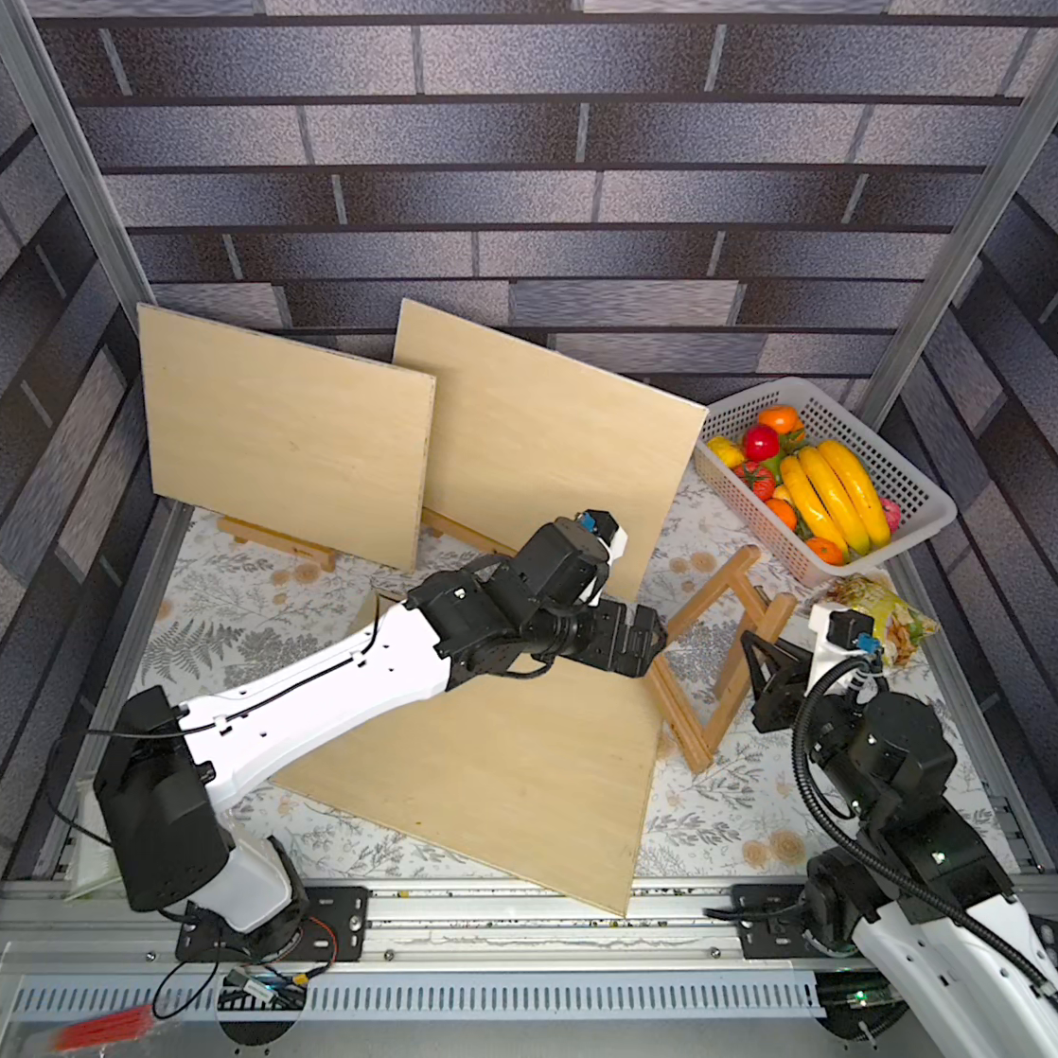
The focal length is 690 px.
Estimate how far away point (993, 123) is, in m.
0.87
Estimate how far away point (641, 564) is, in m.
0.94
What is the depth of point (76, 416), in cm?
90.9
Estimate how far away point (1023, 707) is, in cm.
88.5
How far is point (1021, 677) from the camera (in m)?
0.89
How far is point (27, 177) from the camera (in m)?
0.82
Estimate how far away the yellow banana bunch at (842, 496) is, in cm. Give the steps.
Actual size: about 9.8 cm
Endpoints: (816, 519), (867, 473)
Size in the image = sqrt((867 - 816)^2 + (519 - 473)^2) = 69 px
Distance from the camera = focal length * actual size / size in the image = 690 * 9.8 / 69 = 98.0 cm
